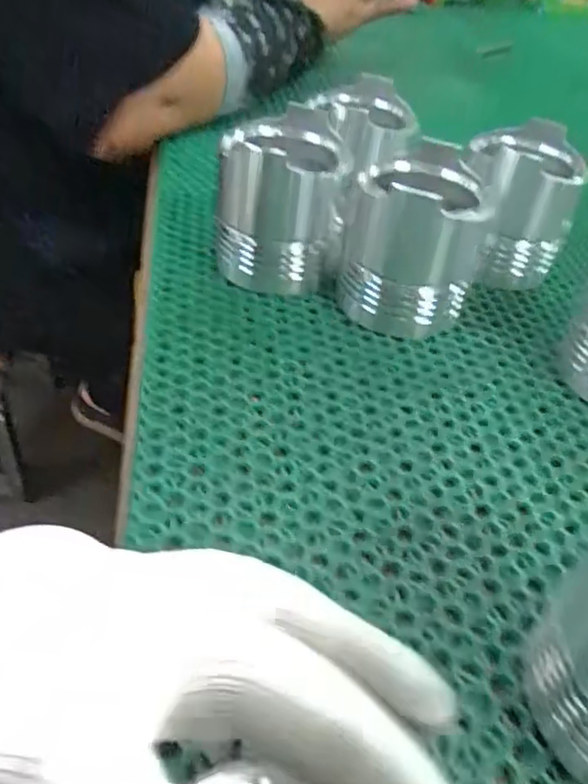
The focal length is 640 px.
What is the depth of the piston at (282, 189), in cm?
44.1
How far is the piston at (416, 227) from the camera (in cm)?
42.2
